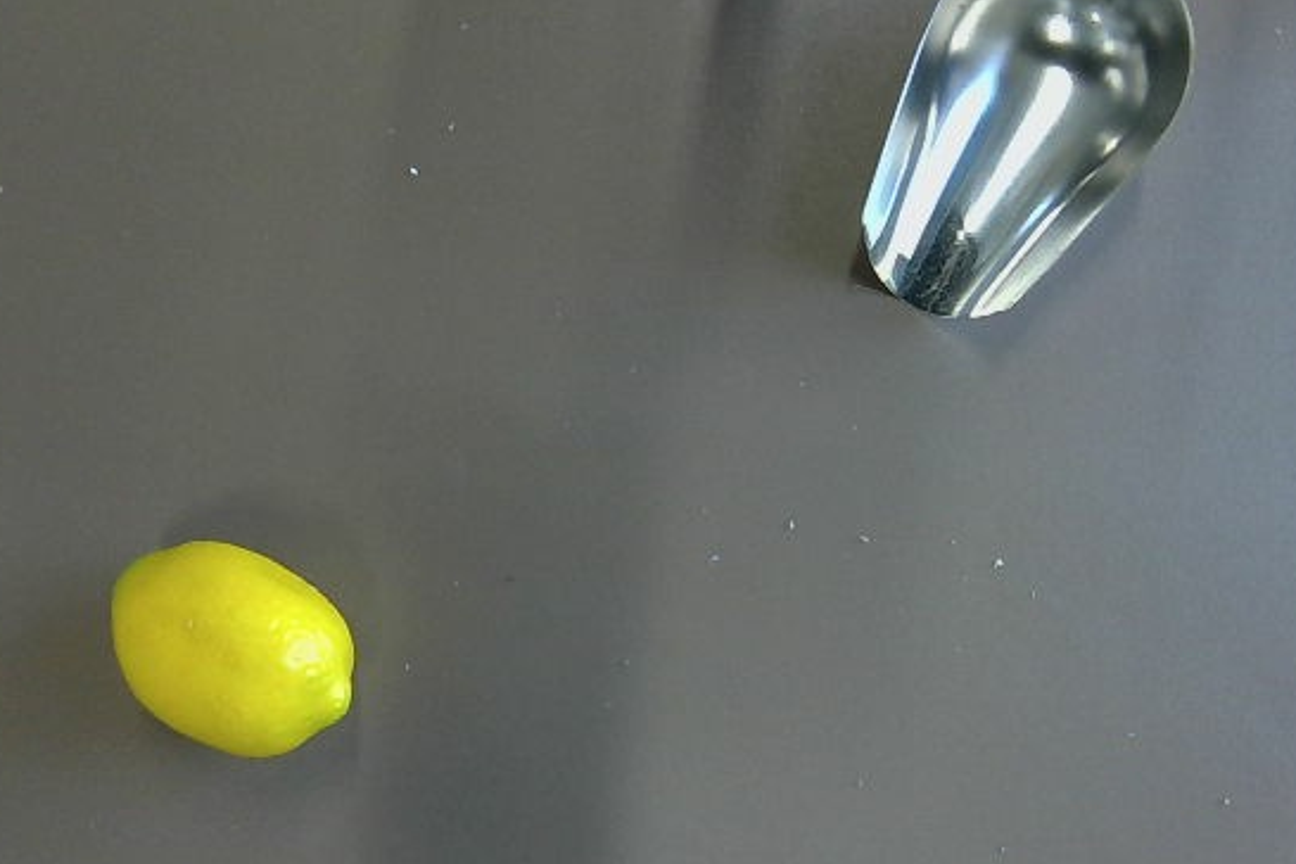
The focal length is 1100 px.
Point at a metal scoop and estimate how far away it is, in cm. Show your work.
Position in the image: (1033, 110)
Endpoints: (928, 21), (1160, 136)
Size in pixels = √((1160 − 928)² + (136 − 21)²) = 259 px
True size ≈ 9.4 cm
Distance from the camera = focal length × true size ÷ size in pixels = 1100 × 9.4 ÷ 259 = 39.9 cm
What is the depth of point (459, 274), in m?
0.425
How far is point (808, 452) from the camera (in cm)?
41.5
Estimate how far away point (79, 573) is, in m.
0.417
